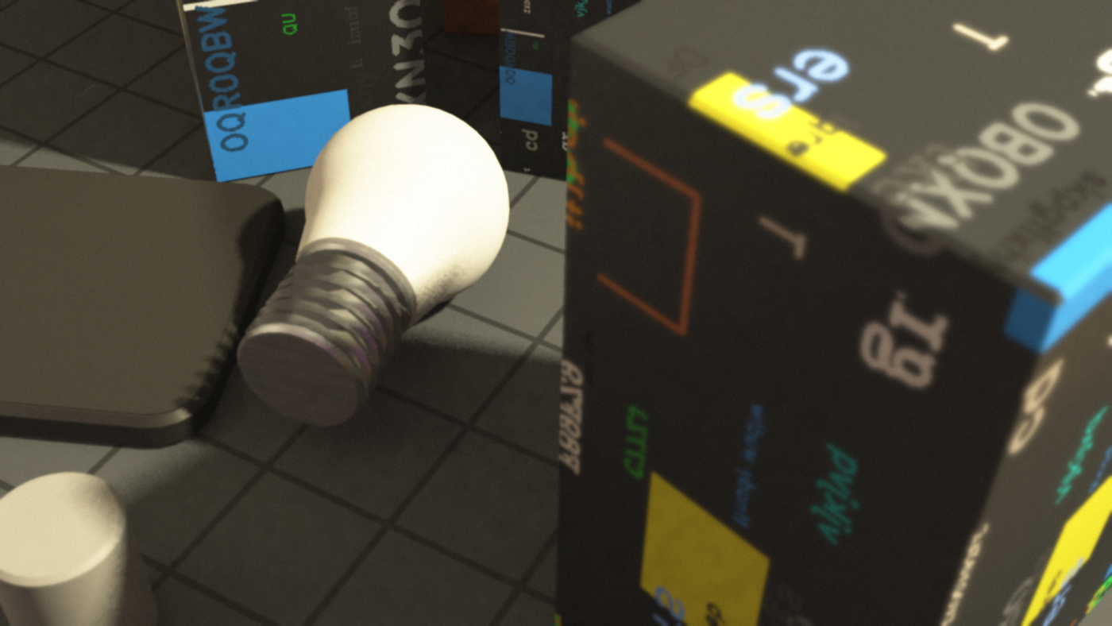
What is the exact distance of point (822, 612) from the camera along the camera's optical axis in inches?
6.65

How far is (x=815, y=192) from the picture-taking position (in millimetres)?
135

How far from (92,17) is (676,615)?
0.265m

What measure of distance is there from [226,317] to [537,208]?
79mm

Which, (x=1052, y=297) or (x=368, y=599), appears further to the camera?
(x=368, y=599)

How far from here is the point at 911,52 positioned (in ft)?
0.488

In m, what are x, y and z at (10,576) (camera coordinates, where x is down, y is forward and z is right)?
(0.040, 0.205, -0.083)

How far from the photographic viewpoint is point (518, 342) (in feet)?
0.937

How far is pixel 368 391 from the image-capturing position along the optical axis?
25.3 cm

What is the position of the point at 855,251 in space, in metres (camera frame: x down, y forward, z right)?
(-0.006, 0.135, 0.030)

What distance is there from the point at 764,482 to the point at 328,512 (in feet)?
0.365

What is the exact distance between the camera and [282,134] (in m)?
0.319

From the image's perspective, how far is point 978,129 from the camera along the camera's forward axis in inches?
5.44

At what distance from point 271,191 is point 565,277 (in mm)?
153

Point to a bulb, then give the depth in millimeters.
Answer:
(374,257), 255 millimeters

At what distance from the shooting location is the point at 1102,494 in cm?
18.5

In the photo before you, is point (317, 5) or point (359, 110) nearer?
point (317, 5)

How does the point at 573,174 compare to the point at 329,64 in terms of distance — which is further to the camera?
the point at 329,64
